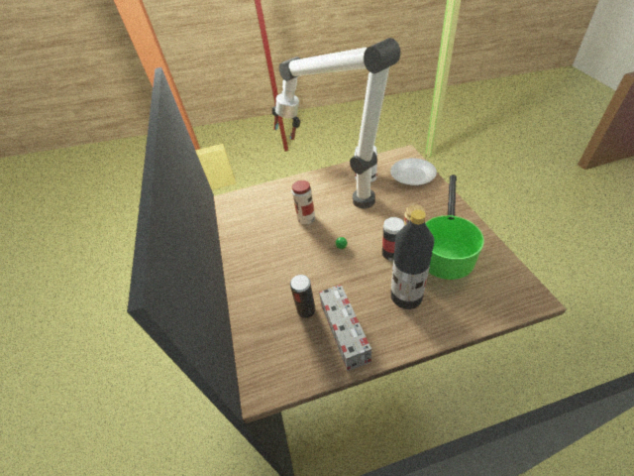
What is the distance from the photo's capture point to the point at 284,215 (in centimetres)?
125.7

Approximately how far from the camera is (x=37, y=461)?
1548 millimetres

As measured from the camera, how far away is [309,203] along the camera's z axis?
114.9 cm

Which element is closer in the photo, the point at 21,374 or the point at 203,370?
the point at 203,370

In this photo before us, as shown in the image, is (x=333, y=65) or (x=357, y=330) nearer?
(x=357, y=330)

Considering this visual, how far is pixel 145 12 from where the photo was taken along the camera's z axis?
2.27m

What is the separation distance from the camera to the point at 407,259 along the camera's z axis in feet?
2.62

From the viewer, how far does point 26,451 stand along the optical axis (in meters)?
1.58

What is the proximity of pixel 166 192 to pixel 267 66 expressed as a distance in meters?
2.21

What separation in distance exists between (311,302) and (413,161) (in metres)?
0.77

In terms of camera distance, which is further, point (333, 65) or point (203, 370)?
point (333, 65)

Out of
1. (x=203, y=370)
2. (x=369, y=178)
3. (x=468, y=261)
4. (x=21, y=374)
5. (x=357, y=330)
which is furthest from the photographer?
(x=21, y=374)

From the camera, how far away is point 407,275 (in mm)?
839

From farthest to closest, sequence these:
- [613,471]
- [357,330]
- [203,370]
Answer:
[613,471], [357,330], [203,370]

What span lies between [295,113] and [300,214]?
43.8 centimetres

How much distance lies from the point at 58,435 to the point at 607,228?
10.418 feet

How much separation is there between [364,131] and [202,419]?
144.9 centimetres

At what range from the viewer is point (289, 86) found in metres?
1.26

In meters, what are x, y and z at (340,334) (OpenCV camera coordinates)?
(0.056, 0.232, 0.834)

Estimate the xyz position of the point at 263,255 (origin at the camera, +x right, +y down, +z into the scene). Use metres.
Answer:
(-0.177, 0.057, 1.135)

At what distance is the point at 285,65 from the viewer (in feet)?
3.92

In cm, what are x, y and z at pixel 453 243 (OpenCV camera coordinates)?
(42.5, 1.7, 108.1)

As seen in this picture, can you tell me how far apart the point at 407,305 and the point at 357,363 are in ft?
0.70
